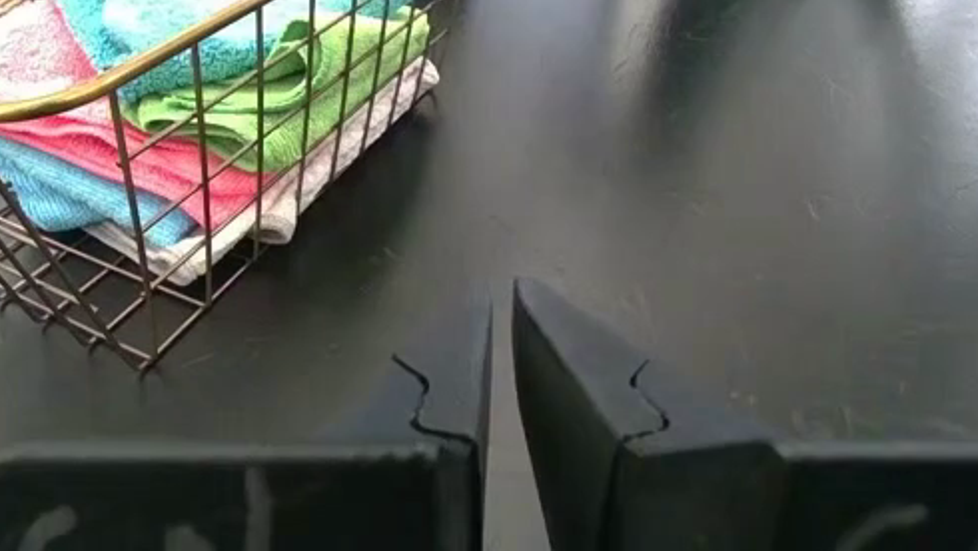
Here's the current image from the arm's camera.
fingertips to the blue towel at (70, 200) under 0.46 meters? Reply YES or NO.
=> YES
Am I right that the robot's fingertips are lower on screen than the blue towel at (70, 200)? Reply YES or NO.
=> YES
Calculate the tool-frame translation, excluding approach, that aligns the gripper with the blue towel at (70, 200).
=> left: 0.174 meters, down: 0.042 meters
